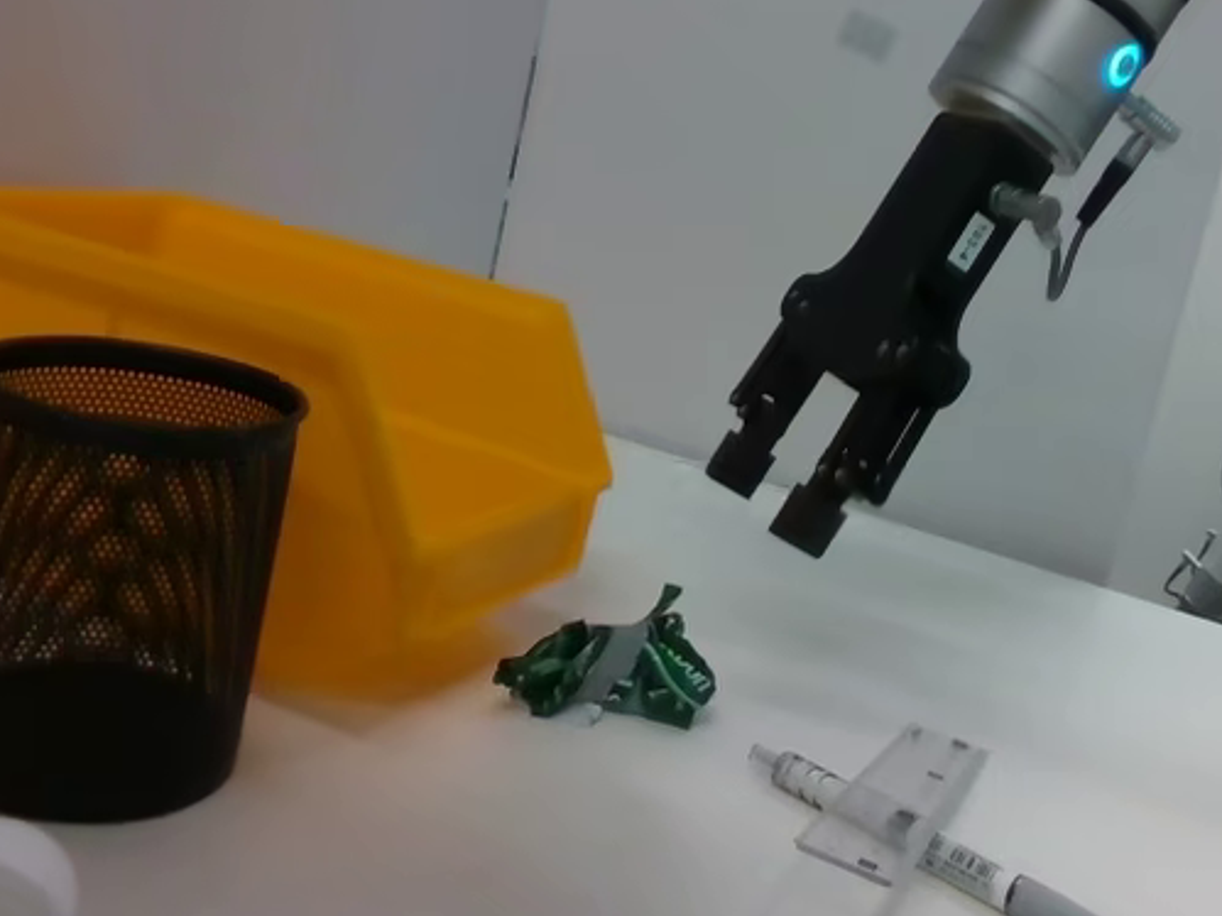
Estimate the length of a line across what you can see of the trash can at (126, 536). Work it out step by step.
Real span ≈ 12.9 cm
Edge pixels: (104, 821), (141, 343)
Apparent span = sqrt((141 - 104)^2 + (821 - 343)^2) = 479 px
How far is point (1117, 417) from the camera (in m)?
0.823
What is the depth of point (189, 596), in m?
0.374
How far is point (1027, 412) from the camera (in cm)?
83.5
